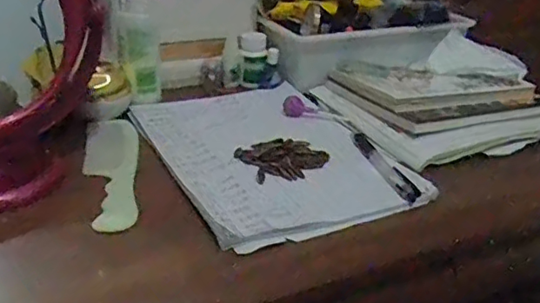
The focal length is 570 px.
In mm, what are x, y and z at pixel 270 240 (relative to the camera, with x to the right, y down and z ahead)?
(0, 70, 441)

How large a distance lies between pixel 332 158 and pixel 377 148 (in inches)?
2.05

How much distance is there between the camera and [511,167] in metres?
0.67

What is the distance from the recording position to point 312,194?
1.666ft

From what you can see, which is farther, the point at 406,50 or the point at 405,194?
the point at 406,50

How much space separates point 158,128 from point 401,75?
0.30m

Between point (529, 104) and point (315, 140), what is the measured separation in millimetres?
271

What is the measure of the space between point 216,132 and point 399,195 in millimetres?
208

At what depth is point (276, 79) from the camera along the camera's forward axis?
2.436 feet

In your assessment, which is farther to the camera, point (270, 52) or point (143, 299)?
point (270, 52)

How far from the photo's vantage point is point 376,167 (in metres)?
0.55

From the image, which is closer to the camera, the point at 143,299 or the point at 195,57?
the point at 143,299

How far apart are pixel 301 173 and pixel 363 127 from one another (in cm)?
11.8

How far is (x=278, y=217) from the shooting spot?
1.535 feet

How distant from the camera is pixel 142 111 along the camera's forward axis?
64.5cm

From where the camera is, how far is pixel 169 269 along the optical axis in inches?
17.08

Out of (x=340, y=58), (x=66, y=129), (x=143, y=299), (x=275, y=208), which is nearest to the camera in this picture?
(x=143, y=299)

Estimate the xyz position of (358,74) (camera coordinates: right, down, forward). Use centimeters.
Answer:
(10.8, -9.4, 69.3)

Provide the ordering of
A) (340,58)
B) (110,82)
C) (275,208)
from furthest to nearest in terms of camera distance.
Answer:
(340,58) → (110,82) → (275,208)

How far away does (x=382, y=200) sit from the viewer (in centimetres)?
49.9

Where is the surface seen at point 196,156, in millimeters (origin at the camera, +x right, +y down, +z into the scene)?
(-71, 5, 554)

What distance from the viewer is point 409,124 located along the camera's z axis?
601mm

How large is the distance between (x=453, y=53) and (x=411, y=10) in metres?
0.09
